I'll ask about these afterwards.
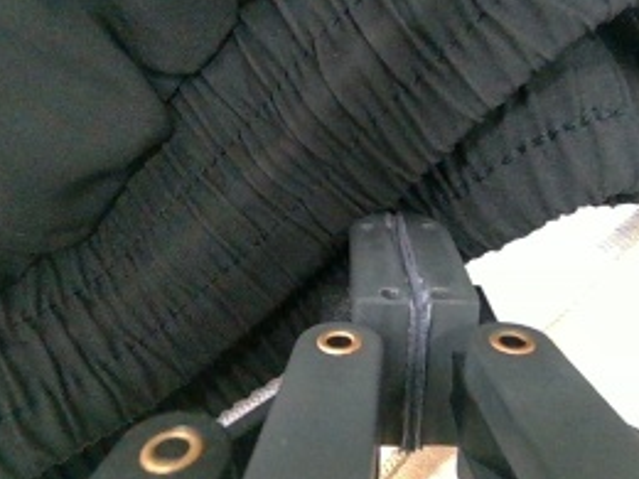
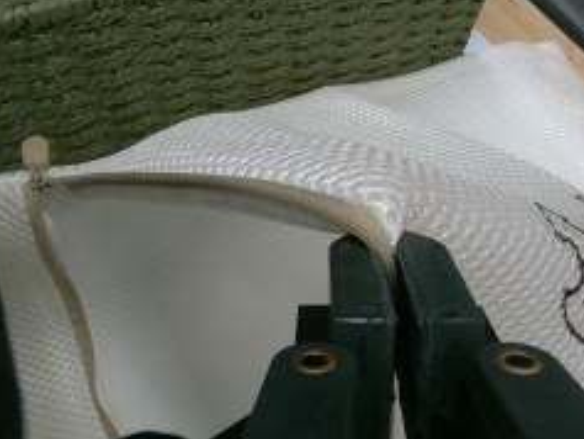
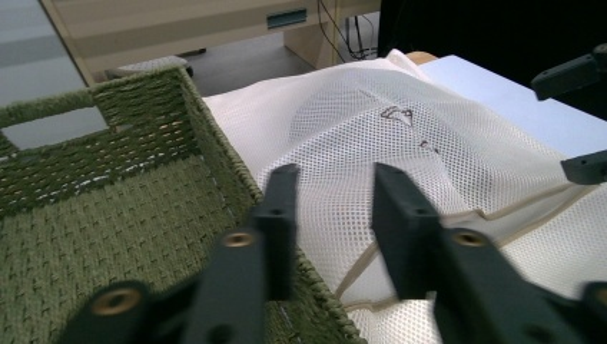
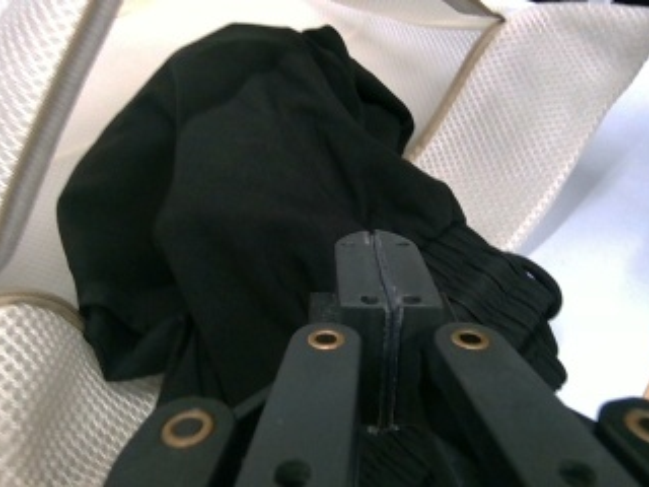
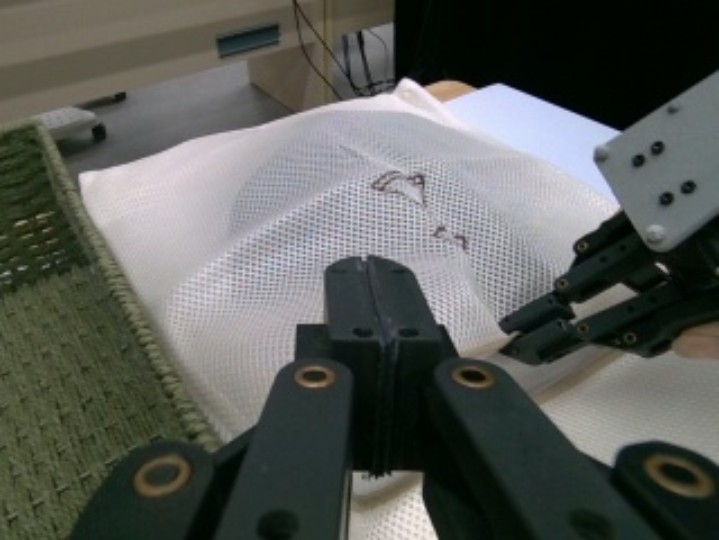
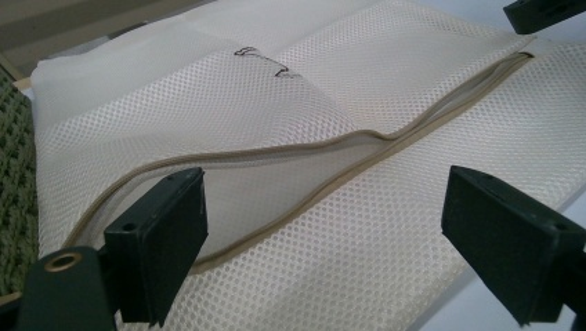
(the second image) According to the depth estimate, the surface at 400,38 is 32.7 centimeters from the camera.
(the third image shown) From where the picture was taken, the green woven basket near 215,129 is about 24.9 centimeters away.
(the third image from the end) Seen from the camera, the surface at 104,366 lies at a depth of 17.1 centimeters.
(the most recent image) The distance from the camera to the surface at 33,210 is 19.6 centimeters.
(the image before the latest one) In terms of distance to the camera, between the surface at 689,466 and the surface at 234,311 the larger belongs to the surface at 234,311.
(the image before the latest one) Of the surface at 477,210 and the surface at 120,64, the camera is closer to the surface at 477,210.
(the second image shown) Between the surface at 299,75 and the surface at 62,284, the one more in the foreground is the surface at 62,284.
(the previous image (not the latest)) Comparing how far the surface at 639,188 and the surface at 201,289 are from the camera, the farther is the surface at 201,289.
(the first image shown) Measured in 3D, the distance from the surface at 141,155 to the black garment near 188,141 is 0.9 centimeters.
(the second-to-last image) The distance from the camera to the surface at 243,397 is 23.7 centimeters.
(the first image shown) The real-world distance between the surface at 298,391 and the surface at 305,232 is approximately 4.4 centimeters.
